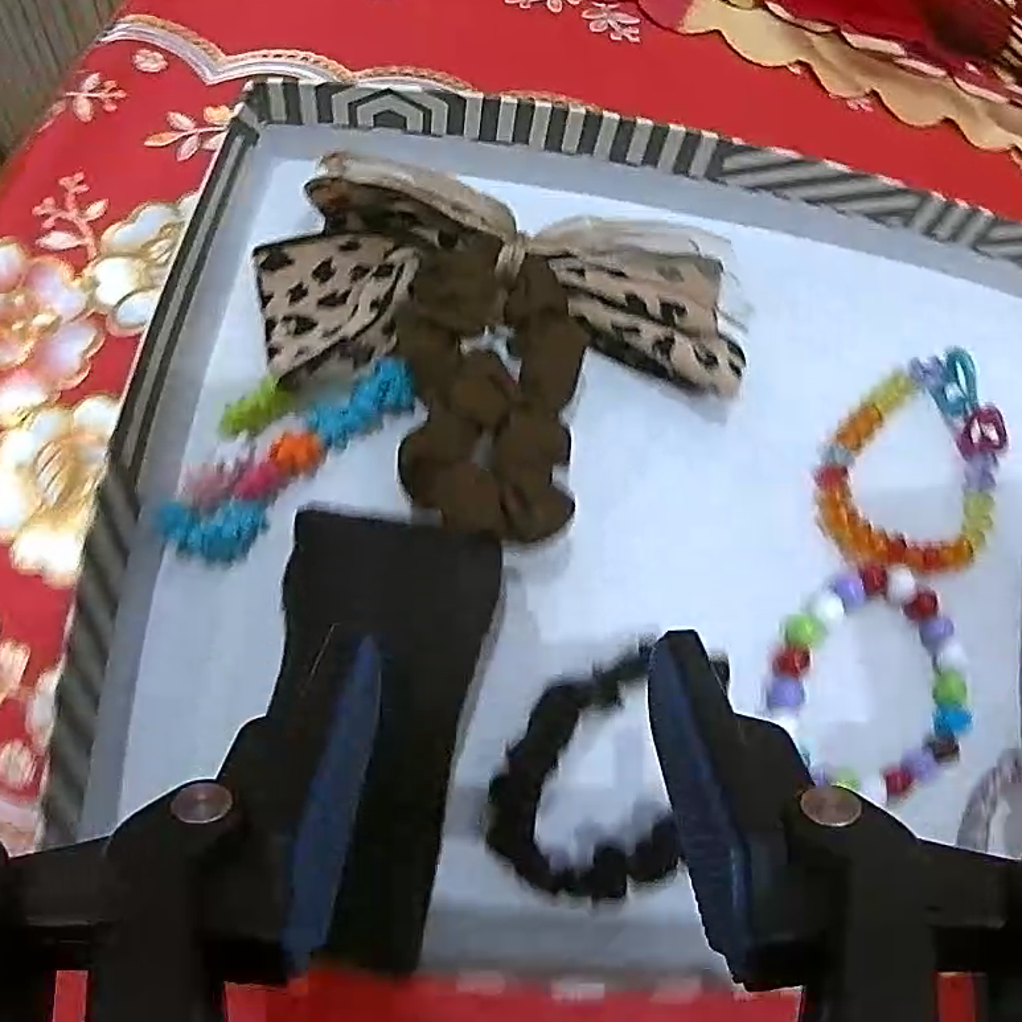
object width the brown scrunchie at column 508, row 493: 40 mm.
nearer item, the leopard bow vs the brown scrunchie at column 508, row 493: The brown scrunchie.
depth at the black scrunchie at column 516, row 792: 178 mm.
